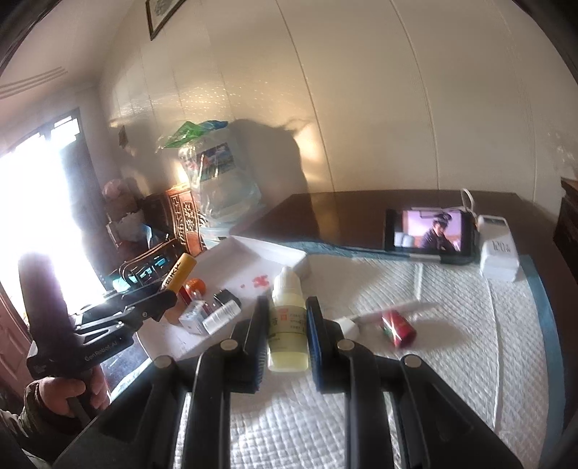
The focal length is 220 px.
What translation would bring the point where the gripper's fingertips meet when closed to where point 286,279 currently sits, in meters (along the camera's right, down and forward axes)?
(-0.001, -0.016, -0.003)

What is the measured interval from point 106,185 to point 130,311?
2.65 m

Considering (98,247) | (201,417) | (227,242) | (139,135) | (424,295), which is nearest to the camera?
(201,417)

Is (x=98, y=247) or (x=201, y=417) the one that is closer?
(x=201, y=417)

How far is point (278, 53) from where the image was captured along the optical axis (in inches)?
23.57

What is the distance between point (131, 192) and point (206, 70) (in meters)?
1.88

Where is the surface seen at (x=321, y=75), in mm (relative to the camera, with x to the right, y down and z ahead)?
(116, -564, 585)

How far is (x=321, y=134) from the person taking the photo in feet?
2.35

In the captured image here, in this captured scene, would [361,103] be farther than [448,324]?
Yes

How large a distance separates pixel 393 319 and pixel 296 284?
0.544 ft

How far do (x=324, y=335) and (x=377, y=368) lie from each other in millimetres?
28

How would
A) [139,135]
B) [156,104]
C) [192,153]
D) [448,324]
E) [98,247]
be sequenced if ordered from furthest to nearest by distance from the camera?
[98,247]
[139,135]
[156,104]
[192,153]
[448,324]

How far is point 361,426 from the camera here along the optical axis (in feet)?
0.13

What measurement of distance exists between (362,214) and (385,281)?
268 millimetres

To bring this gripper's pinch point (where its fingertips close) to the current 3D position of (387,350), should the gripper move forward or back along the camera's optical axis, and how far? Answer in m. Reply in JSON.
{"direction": "forward", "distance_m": 0.083}

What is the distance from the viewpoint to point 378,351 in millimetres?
214

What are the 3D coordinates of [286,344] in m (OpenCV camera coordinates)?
(0.000, 0.047, 0.097)

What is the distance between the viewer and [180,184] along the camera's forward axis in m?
1.27

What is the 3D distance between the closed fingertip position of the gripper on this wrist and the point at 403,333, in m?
0.15

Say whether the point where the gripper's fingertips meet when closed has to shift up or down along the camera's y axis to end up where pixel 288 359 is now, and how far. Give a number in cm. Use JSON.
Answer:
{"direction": "down", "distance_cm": 1.8}

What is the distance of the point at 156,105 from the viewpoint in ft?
3.61

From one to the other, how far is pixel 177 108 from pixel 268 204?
2.744 feet

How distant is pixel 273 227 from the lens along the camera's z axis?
62.0 centimetres

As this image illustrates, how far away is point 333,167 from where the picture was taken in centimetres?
75.7

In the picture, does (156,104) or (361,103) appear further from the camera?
(156,104)

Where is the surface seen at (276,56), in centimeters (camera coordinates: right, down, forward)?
(-3.9, -69.8, 60.8)

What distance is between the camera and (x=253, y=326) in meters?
0.09
